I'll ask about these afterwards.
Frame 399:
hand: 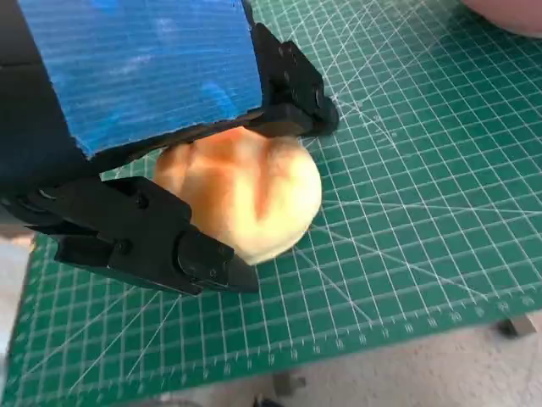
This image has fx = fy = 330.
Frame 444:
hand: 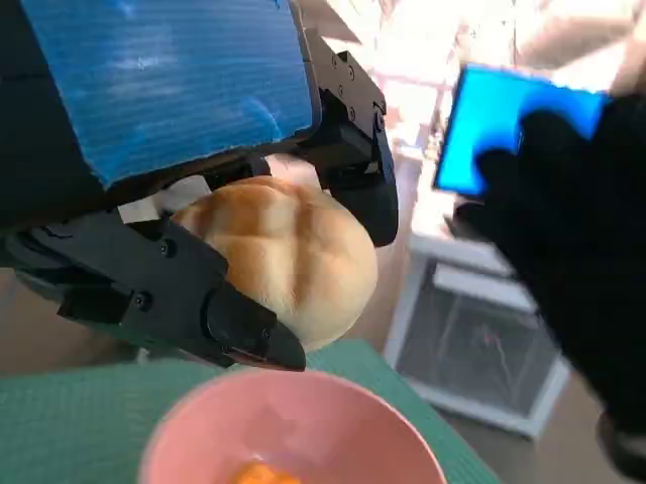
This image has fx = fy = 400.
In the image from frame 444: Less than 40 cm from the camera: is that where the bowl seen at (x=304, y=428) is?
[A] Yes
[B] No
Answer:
A
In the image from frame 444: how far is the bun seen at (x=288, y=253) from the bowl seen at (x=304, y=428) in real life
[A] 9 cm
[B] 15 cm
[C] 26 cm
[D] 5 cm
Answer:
C
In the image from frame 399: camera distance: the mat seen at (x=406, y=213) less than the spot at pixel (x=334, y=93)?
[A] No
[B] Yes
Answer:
B
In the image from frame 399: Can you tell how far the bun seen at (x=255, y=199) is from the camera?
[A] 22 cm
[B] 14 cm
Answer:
B
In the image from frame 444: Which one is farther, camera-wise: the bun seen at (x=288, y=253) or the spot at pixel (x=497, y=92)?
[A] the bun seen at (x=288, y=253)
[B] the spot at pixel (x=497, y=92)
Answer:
B
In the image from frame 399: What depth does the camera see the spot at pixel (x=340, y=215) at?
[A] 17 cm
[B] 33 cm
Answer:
A
